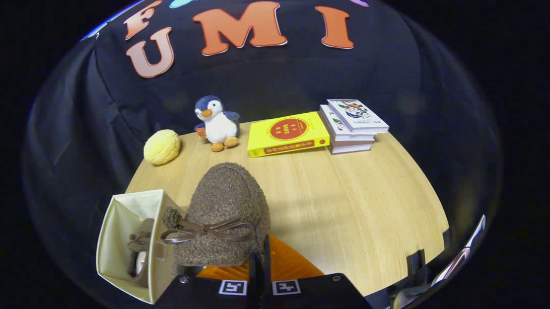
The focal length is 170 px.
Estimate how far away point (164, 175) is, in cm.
56.6
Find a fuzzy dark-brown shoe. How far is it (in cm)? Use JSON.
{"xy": [226, 209], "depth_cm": 13.3}
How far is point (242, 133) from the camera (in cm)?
65.2
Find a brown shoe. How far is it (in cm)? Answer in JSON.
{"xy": [139, 249], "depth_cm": 28.3}
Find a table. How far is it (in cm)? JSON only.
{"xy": [345, 204], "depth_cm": 37.4}
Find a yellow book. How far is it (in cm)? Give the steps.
Location: (287, 133)
Edge pixels: (248, 140), (326, 127)
Apparent span = √((326 − 248)² + (140 − 127)²) = 79 px
Physical span ≈ 26.8 cm
Depth = focal length × physical span / apparent span = 170 × 26.8 / 79 = 57.7 cm
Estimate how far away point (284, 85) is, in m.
0.654
